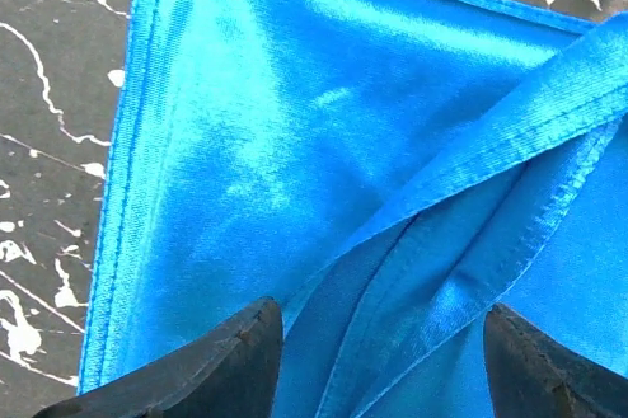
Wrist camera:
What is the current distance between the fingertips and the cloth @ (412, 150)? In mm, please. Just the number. 46
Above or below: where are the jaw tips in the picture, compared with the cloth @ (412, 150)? below
